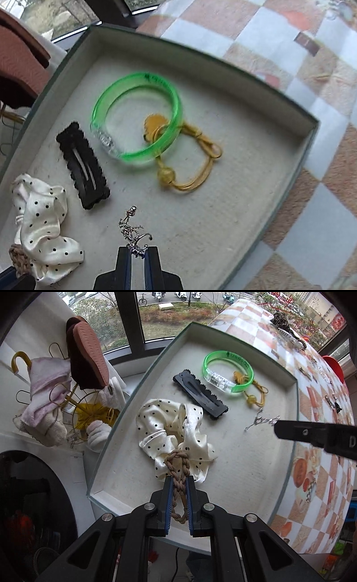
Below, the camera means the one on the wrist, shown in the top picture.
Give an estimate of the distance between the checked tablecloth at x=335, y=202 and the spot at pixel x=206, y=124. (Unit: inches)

4.9 in.

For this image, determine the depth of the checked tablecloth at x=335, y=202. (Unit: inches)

6.3 in.

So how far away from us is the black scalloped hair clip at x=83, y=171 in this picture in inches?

7.3 in.

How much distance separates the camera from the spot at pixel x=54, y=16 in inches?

59.6 in.

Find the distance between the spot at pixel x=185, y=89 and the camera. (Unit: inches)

7.7 in.

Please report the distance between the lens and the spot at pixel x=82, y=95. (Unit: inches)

8.5 in.

